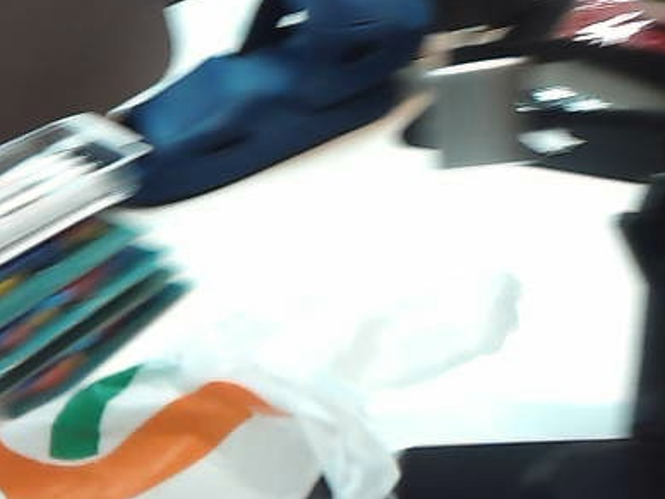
estimated depth of the surface at x=544, y=168 = 0.569 m.
d(the surface at x=187, y=201, the surface at x=65, y=4) = 0.197 m.
distance between the surface at x=254, y=374 and the surface at x=544, y=168 = 0.270 m.
